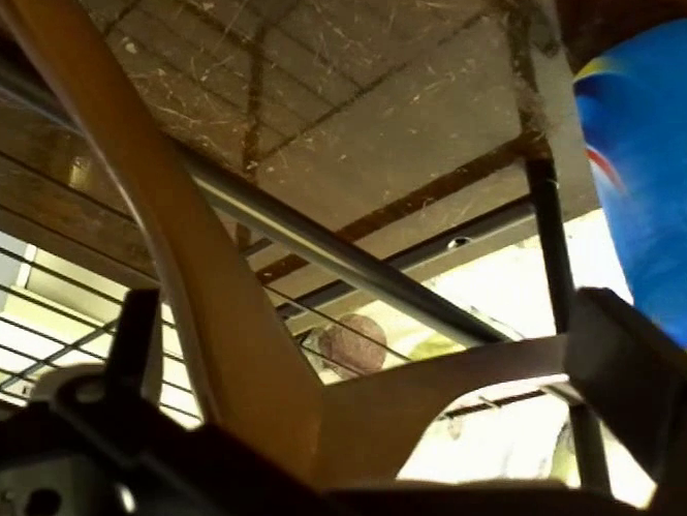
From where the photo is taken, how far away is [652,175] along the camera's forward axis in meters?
0.347

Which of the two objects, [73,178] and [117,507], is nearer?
[117,507]

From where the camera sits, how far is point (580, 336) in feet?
0.541

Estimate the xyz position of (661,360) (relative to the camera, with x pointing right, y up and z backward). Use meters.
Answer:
(0.052, -0.017, -0.138)

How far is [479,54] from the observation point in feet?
1.283

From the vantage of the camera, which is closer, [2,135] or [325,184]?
[2,135]

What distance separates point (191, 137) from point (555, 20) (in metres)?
0.207

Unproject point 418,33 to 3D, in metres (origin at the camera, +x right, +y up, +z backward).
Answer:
(0.036, 0.111, -0.379)

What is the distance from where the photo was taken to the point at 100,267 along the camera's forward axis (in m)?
0.556

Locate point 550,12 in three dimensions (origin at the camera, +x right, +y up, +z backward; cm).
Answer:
(9.5, 11.5, -36.9)

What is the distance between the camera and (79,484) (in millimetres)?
112

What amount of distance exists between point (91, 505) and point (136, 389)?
19mm

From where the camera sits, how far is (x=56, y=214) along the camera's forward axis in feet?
1.618

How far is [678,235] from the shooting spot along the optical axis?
1.110 ft

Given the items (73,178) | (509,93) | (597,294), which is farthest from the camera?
(73,178)

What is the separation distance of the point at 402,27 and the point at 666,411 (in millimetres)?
276

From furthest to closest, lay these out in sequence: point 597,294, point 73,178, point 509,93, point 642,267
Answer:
1. point 73,178
2. point 509,93
3. point 642,267
4. point 597,294

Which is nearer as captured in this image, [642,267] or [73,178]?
[642,267]

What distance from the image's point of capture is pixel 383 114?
1.410 feet

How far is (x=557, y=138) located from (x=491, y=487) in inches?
14.70

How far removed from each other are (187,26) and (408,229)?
0.723ft

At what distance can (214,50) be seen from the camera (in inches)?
15.22

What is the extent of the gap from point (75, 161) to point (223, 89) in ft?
0.362
